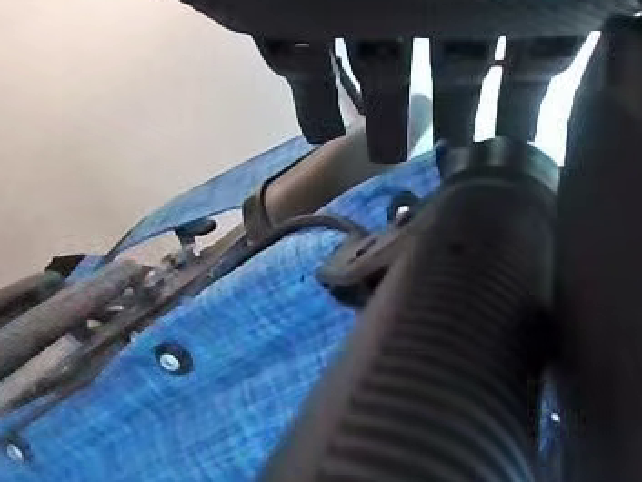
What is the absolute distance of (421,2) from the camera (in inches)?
2.70

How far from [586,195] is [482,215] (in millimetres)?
36

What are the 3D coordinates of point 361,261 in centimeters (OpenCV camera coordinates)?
(1.2, 0.6, 16.0)

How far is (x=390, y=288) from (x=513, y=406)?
0.026 meters

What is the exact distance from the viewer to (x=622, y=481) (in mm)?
62

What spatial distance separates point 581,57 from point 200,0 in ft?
0.282

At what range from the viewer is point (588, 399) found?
0.065m

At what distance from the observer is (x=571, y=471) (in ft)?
0.238

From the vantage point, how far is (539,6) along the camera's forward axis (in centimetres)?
7.1

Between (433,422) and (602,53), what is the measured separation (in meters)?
0.043

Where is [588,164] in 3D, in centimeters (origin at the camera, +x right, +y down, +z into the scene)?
(3.0, -0.9, 5.7)

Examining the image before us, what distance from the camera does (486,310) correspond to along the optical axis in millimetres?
73

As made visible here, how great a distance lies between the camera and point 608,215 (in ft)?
0.180

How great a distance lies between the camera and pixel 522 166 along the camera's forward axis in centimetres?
11.7

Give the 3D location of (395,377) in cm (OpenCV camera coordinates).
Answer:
(0.9, 1.6, 6.3)

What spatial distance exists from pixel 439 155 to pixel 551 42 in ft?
0.180

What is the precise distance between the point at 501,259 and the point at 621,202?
0.032 m

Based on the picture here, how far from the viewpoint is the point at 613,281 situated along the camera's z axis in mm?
56
